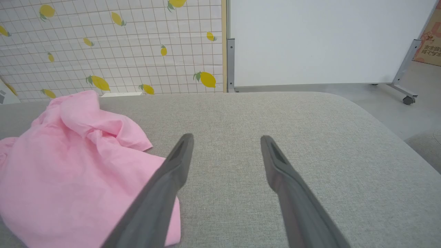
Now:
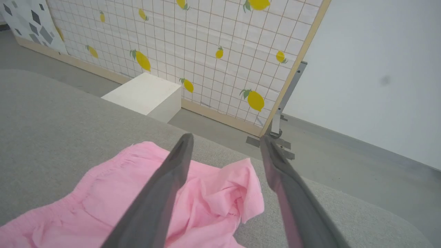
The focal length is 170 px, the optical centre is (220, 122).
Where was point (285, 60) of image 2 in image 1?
[215, 38]
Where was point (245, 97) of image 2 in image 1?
[198, 79]
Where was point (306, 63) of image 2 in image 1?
[233, 39]
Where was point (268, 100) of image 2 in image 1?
[217, 75]
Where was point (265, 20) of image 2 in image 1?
[187, 13]
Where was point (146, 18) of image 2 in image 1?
[92, 44]
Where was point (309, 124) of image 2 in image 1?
[259, 87]
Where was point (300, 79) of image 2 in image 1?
[236, 53]
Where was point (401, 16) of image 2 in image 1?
out of view
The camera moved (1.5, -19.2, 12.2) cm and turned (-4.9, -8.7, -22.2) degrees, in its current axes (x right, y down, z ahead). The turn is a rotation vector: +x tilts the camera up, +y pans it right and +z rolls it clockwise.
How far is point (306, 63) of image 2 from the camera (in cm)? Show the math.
Match in image 1: (233, 39)
Lens distortion: small
Without the rotation = (233, 39) rotated by (4.9, 8.7, 22.2) degrees = (296, 34)
Disparity in y = 34 - 63 = -29 px
Pixels from centre = 34 - 122 = -88 px
Depth = (focal length · move down - pixels from centre · move ahead) / disparity = (170 · (-19.2) - (-88) · 12.2) / (-29) = (-3264 - (-1073.6)) / (-29) = -2190.4 / (-29) = 75.5 cm
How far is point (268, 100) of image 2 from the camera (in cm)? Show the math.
Match in image 1: (217, 75)
Lens distortion: small
Without the rotation = (217, 75) rotated by (4.9, 8.7, 22.2) degrees = (264, 66)
Disparity in y = 66 - 100 = -34 px
Pixels from centre = 66 - 122 = -56 px
Depth = (focal length · move down - pixels from centre · move ahead) / disparity = (170 · (-19.2) - (-56) · 12.2) / (-34) = (-3264 - (-683.2)) / (-34) = -2580.8 / (-34) = 75.9 cm
